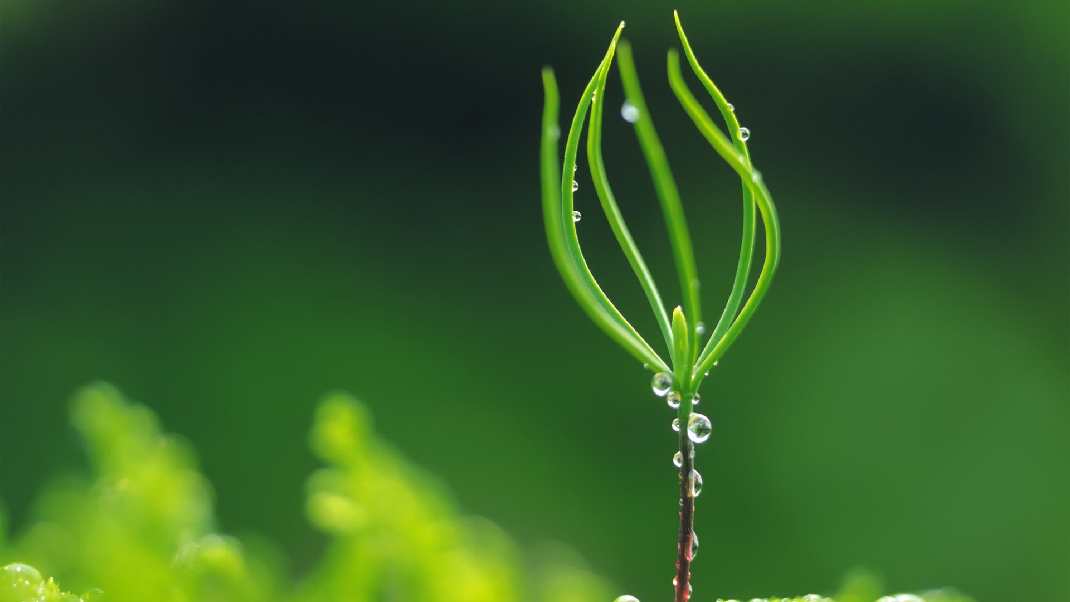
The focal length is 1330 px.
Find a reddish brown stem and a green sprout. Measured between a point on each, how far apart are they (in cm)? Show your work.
Reddish brown stem: pixel (685, 519), depth: about 8.4 cm
Green sprout: pixel (687, 315), depth: about 7.9 cm
Offset in the image plane: about 1.3 cm
Depth offset = 8.4 - 7.9 = 0.5 cm
Total distance = sqrt(offset in the image plane^2 + depth offset^2) = sqrt(1.3^2 + 0.5^2) = 1.4 cm
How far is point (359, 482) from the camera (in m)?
0.118
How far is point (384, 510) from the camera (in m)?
0.116
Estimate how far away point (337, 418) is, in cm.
11.8
